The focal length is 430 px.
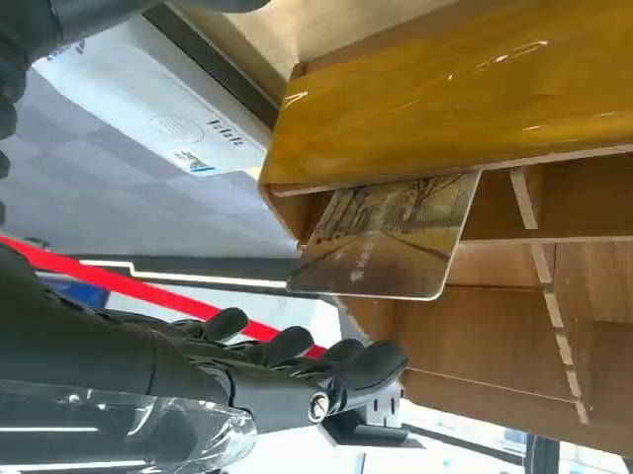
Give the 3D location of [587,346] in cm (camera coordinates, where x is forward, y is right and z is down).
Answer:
(20.5, 12.6, 5.1)

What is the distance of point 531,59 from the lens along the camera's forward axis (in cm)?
12.7

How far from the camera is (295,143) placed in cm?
17.9

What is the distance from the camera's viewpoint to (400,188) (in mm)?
143

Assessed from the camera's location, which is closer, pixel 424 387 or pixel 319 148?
pixel 319 148

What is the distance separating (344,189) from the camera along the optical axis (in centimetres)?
16.0

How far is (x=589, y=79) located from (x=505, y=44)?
30mm

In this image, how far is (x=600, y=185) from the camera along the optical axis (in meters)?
0.133

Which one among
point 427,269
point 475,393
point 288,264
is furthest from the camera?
point 288,264

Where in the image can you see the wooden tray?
[626, 286]

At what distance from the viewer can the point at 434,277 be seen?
110 millimetres

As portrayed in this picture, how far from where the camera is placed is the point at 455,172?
0.131 metres

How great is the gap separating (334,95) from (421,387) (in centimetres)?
18.0

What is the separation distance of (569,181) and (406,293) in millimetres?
72

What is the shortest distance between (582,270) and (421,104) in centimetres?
11.3

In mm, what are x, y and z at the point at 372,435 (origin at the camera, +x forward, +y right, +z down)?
(1159, 149, 539)

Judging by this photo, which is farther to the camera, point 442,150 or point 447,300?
point 447,300

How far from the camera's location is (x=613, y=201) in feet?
0.423
